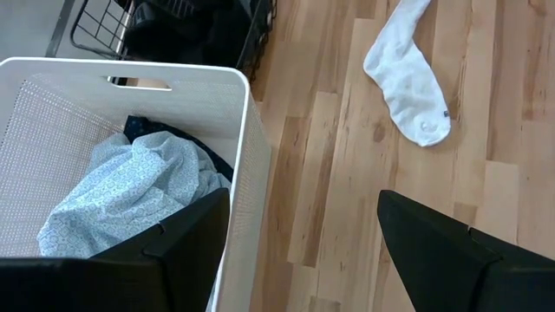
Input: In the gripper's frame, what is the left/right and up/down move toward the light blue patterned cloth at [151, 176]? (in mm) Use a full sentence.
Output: The alignment correction needed for the light blue patterned cloth at [151, 176] in gripper coordinates is 147mm to the left and 65mm down.
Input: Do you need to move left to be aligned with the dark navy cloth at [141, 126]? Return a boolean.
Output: true
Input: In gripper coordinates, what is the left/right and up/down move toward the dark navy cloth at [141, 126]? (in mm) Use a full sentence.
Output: To line the gripper up with the dark navy cloth at [141, 126] in its own frame, it should move 212mm to the left and 41mm down.
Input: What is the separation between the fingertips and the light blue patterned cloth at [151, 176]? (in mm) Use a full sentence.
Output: Measured at the fingertips, my distance to the light blue patterned cloth at [151, 176] is 239mm.
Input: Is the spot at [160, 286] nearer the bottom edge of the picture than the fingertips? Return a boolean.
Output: True.
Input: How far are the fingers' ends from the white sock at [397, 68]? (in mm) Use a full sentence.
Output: Measured from the fingertips, the white sock at [397, 68] is 420mm away.
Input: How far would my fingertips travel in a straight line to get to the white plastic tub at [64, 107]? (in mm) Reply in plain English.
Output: Distance from the fingertips to the white plastic tub at [64, 107]: 418mm.
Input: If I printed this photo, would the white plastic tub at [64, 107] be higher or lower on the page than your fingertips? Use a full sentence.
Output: In the photo, the white plastic tub at [64, 107] appears higher than the fingertips.
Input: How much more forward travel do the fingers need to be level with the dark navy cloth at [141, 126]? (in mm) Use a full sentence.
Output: The dark navy cloth at [141, 126] lies ahead of the gripper tips, along the gripper axis, by 302mm.
